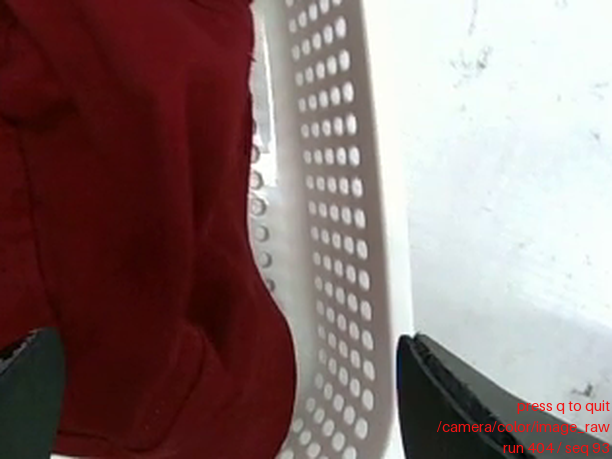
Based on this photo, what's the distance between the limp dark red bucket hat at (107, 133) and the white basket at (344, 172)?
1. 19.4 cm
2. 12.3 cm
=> 2.
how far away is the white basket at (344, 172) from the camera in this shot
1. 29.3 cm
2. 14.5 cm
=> 1.
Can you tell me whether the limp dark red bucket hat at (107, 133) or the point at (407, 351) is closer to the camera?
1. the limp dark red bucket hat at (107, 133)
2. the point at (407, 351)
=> 2.
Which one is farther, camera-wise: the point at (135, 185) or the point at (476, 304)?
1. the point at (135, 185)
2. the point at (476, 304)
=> 2.
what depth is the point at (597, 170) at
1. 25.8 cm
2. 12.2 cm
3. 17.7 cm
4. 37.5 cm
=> 4.
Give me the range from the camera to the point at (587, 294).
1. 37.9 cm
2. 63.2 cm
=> 1.
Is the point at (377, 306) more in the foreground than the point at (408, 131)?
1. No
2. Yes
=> 2.
